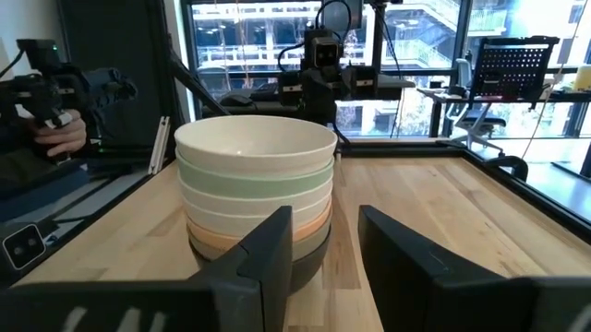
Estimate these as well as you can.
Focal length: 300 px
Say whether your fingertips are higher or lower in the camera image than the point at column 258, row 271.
Higher
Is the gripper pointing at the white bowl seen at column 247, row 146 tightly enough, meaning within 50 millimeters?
No
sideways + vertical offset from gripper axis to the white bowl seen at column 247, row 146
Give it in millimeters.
Left: 73 millimeters, down: 44 millimeters
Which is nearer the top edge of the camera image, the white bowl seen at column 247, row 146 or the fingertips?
The white bowl seen at column 247, row 146
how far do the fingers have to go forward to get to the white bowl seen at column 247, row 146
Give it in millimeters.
Roughly 236 millimeters
